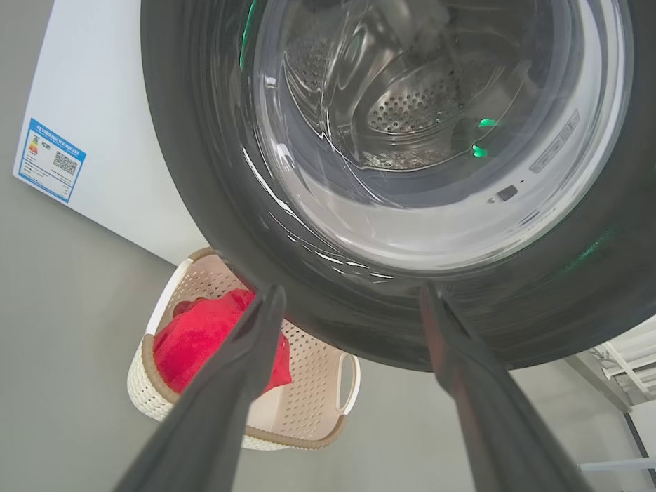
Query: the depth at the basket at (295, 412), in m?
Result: 0.559 metres.
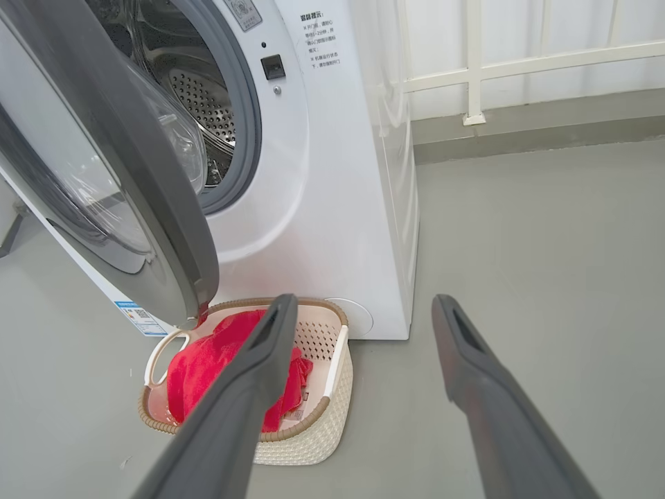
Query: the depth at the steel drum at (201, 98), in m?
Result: 0.841 metres.
